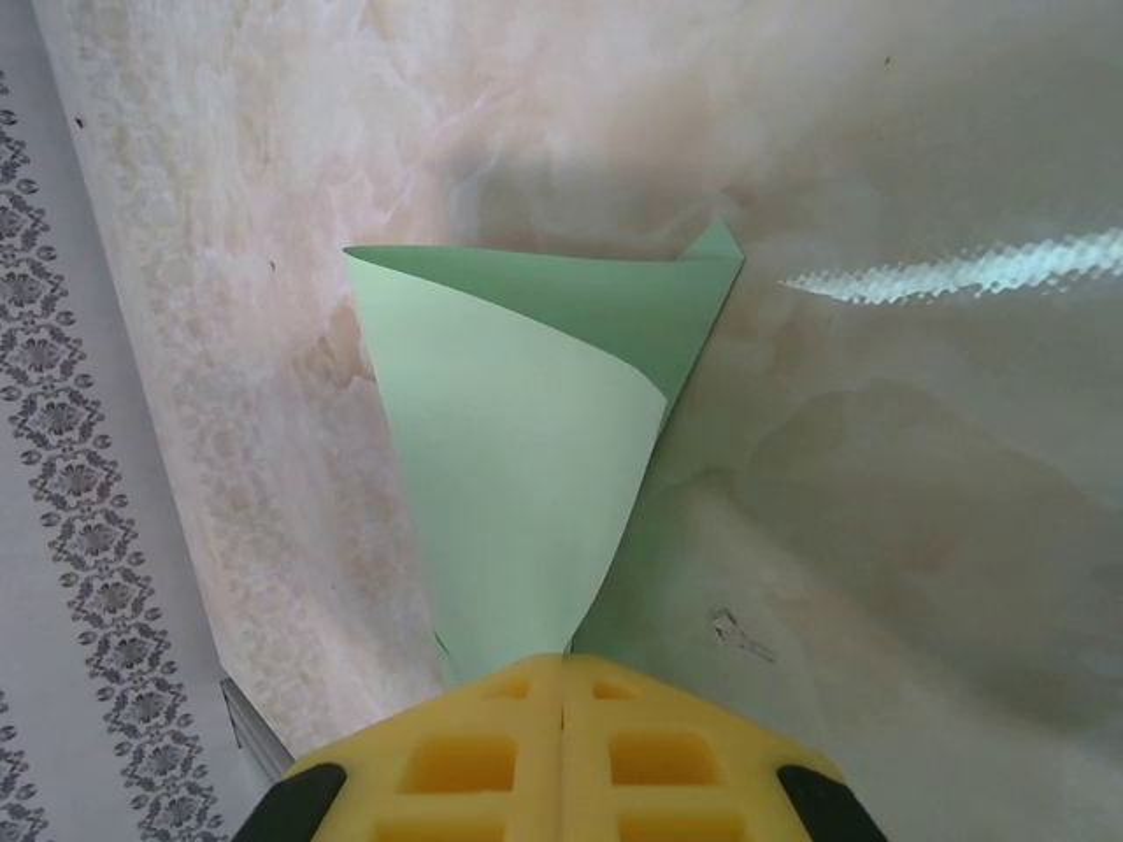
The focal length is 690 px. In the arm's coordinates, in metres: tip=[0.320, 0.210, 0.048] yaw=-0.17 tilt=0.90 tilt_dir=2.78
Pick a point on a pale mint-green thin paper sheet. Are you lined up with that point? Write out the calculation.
Pale mint-green thin paper sheet: pixel (532, 372)
Spot straight below the gripper: (743, 593)
Error right in the image ≈ -0.030 m
Error up in the image ≈ 0.035 m
Image right, in the arm's axes = (cos(yaw), sin(yaw)) = (cos(-0.17), sin(-0.17)) = (0.986, -0.169)
Image up, in the arm's axes = (-sin(yaw), cos(yaw)) = (0.169, 0.986)
Move = error right × image right + error up × image up = -0.030 × (0.986, -0.169) + 0.035 × (0.169, 0.986) = (-0.024, 0.040) m
New position = tip + move = (0.320, 0.210) + (-0.024, 0.040) = (0.296, 0.250) m
Length of the move = √((-0.024)² + 0.040²) = 0.047 m
Lined up (within 0.02 m)? 0.047 ≥ 0.02, so no
